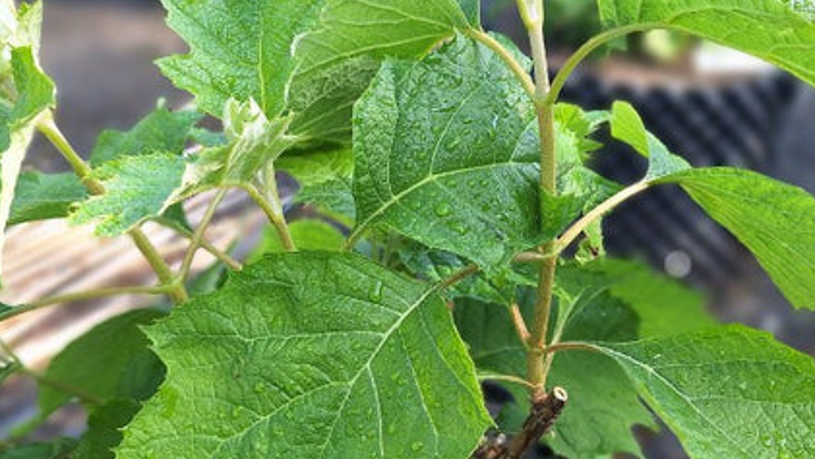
So how far away from us is the green leaf @ 291,450 in this picture?
A) 69 cm
B) 117 cm
A
What is the maximum extent of the green stem @ 97,188?
A) 3 cm
B) 16 cm
C) 9 cm
D) 5 cm
C
